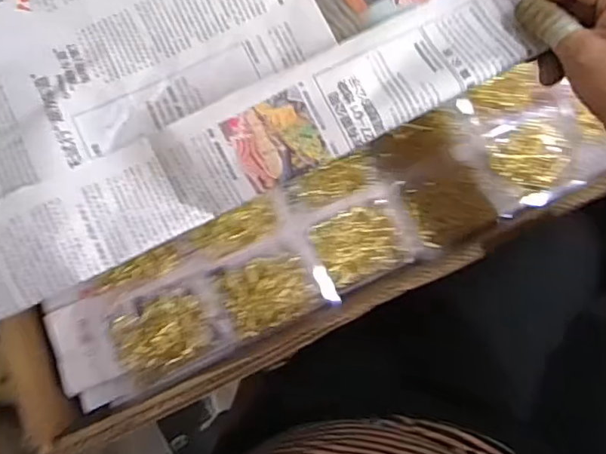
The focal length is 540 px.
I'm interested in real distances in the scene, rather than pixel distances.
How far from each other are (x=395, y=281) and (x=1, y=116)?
303mm

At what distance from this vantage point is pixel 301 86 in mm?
342

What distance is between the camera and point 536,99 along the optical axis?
47.1cm

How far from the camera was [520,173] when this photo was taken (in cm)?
45.9

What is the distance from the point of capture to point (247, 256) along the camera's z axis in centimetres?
44.7

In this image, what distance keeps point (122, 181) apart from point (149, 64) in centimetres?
8.4

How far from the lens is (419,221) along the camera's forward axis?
0.453 meters

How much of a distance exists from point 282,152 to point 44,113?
16.2 cm

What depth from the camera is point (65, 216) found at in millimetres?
337

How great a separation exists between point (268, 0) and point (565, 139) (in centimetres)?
27.4

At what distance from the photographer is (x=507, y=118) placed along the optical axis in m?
0.472

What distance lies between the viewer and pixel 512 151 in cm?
46.7

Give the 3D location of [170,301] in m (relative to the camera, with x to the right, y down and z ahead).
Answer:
(-0.103, 0.055, 0.426)

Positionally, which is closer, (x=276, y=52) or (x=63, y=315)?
(x=276, y=52)

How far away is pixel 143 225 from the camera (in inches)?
13.89

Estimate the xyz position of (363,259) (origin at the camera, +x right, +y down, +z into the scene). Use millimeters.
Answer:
(47, 23, 441)

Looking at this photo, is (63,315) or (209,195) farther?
(63,315)

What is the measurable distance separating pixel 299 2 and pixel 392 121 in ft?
0.351

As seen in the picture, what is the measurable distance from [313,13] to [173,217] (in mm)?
170

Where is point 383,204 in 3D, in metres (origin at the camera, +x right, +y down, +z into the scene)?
(0.065, -0.021, 0.451)

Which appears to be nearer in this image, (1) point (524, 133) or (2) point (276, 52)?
(2) point (276, 52)
